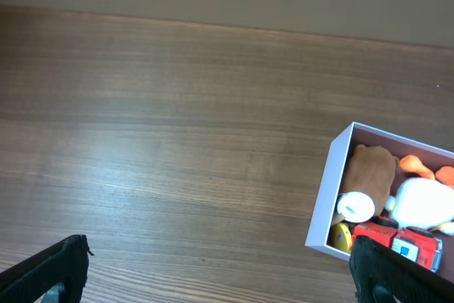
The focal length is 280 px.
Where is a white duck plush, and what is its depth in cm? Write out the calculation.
Location: (424, 207)
Opposite edges: (421, 227), (427, 179)
Apparent size = √((427 - 421)² + (227 - 179)²) = 48 px
True size ≈ 7.3 cm
Distance = focal length × true size / apparent size = 280 × 7.3 / 48 = 42.6 cm
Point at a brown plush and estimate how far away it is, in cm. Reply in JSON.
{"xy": [370, 173], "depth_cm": 39.6}
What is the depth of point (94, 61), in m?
0.570
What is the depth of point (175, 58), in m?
0.568
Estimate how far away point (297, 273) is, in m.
0.430
